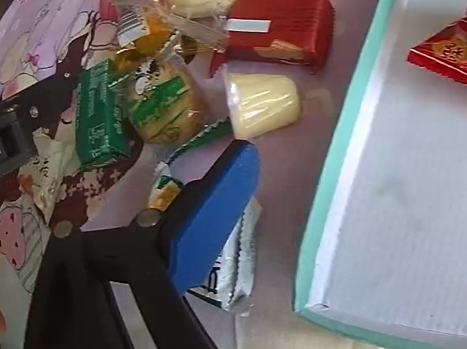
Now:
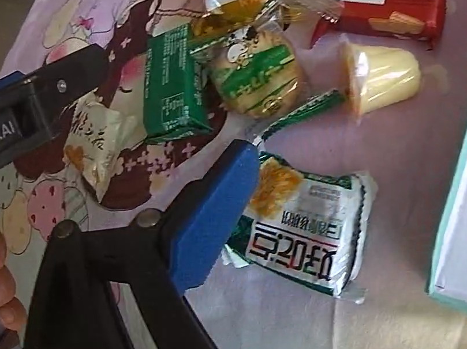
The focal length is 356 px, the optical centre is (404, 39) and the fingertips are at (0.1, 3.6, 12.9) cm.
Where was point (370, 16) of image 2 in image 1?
[254, 45]
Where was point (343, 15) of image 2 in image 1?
[231, 45]
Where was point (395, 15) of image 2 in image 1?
[275, 43]
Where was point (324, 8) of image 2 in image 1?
[213, 39]
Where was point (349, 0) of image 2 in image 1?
[237, 30]
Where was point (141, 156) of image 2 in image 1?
[79, 182]
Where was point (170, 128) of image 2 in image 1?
[96, 156]
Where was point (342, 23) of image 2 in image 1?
[234, 53]
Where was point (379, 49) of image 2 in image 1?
[258, 77]
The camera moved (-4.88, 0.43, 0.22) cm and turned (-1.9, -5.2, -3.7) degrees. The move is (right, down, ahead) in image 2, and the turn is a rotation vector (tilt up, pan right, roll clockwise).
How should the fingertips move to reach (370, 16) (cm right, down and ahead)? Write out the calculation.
Match in image 1: (254, 45)
Lens distortion: too large to triangulate
Estimated depth ~ 19.4 cm
Right of the camera = (x - centre x) * depth / focal length = (370 - 404) * 19.4 / 356 = -1.9 cm
Down from the camera = (y - centre y) * depth / focal length = (16 - 39) * 19.4 / 356 = -1.3 cm
From the fingertips = (right, down, depth) - fingertips = (-1.9, -1.3, 19.4) - (0.1, 3.6, 12.9) = (-2.0, -4.9, 6.5) cm
Would the fingertips close on that exact spot? no
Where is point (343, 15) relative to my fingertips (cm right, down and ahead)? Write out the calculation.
Match in image 1: (231, 45)
Lens distortion: too large to triangulate
Estimated depth ~ 19.8 cm
Right of the camera = (x - centre x) * depth / focal length = (343 - 404) * 19.8 / 356 = -3.4 cm
Down from the camera = (y - centre y) * depth / focal length = (15 - 39) * 19.8 / 356 = -1.3 cm
From the fingertips = (right, down, depth) - fingertips = (-3.4, -1.3, 19.8) - (0.1, 3.6, 12.9) = (-3.5, -4.9, 6.9) cm
Would the fingertips close on that exact spot? no
